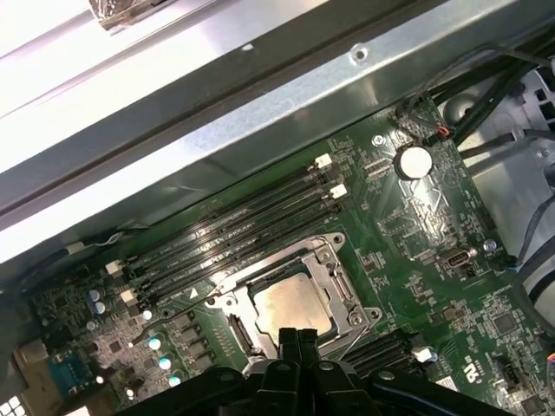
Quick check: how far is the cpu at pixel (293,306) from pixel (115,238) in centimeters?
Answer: 12.0cm
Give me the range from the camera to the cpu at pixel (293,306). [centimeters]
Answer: 22.2cm
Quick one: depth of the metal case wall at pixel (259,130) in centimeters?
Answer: 8.1cm
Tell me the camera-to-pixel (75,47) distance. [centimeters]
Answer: 25.5cm
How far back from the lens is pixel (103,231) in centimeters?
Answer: 19.5cm
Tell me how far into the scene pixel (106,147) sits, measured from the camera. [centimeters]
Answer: 7.9cm
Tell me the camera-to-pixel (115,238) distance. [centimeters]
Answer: 21.5cm
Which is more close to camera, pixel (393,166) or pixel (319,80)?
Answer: pixel (319,80)
